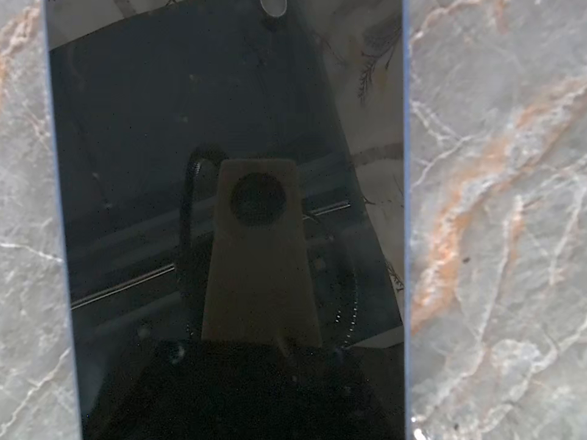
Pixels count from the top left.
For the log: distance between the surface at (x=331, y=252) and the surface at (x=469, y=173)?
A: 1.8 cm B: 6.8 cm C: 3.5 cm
C
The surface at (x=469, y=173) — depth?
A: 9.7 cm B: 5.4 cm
A
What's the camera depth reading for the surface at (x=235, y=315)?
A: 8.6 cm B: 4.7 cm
A
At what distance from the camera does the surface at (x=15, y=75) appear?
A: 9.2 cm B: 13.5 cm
A
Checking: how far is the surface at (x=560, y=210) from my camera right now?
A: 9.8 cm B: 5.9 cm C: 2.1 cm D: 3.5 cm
A
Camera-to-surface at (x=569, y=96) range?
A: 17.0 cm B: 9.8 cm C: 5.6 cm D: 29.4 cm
B
